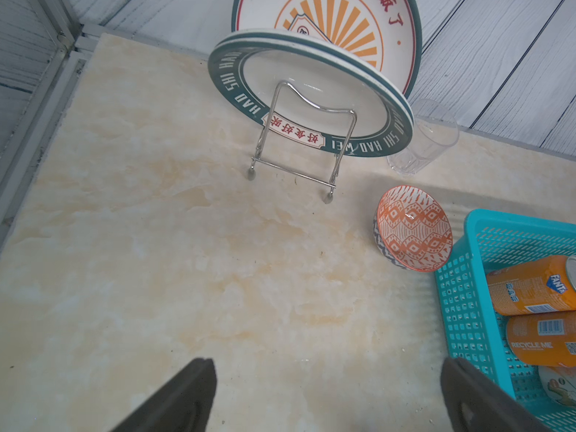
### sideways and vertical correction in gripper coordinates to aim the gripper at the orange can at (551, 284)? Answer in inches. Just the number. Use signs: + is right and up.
(+11.0, -4.3)

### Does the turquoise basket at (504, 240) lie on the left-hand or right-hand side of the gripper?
right

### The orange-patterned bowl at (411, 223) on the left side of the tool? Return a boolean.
false

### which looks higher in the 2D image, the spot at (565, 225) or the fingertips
the spot at (565, 225)

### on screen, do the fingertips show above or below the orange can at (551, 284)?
below

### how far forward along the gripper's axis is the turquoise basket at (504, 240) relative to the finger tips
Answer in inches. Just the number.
9.3

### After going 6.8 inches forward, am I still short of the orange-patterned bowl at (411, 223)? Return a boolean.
true

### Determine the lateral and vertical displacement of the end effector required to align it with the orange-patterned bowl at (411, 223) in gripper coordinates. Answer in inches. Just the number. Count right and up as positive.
(+5.4, -3.1)

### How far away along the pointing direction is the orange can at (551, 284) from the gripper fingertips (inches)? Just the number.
6.8

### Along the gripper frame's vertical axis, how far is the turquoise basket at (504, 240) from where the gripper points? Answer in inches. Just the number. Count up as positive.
-3.5

